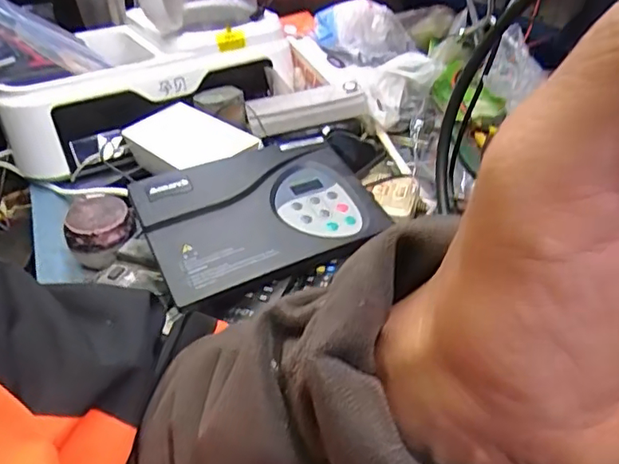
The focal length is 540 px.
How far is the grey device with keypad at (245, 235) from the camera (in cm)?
49.7
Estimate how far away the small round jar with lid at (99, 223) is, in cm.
52.9
